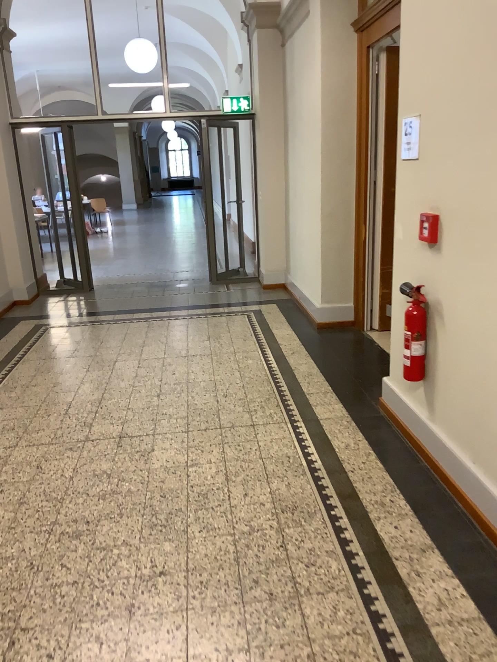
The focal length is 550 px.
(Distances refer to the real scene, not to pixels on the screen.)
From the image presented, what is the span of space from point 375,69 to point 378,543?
386 cm

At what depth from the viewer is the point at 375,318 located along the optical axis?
15.6ft

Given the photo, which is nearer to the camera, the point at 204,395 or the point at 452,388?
the point at 452,388

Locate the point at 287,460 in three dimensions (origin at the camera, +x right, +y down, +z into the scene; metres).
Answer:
(0.21, 0.73, 2.95)

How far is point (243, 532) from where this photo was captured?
7.83ft

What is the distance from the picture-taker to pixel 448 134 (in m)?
2.46

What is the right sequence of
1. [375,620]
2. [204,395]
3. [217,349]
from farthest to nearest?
[217,349] → [204,395] → [375,620]

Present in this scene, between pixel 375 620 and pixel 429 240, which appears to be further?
pixel 429 240

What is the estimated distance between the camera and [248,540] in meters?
2.34

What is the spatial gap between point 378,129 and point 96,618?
13.6ft

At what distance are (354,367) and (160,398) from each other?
58.3 inches

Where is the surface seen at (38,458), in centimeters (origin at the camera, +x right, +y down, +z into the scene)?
(-117, 75, 308)

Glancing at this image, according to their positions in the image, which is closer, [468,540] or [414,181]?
[468,540]

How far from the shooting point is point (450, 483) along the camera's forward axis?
262 centimetres

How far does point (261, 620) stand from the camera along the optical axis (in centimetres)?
190

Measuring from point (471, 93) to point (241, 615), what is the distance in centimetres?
219

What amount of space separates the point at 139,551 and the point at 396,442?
1.52 meters

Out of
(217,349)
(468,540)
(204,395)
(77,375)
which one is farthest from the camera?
(217,349)

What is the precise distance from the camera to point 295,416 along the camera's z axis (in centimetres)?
347

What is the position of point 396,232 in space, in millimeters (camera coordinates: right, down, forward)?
(843, -517, 3121)

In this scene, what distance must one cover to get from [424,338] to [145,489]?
1.60m

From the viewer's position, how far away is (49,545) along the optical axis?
235 centimetres

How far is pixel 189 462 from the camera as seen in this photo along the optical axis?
2.97 metres
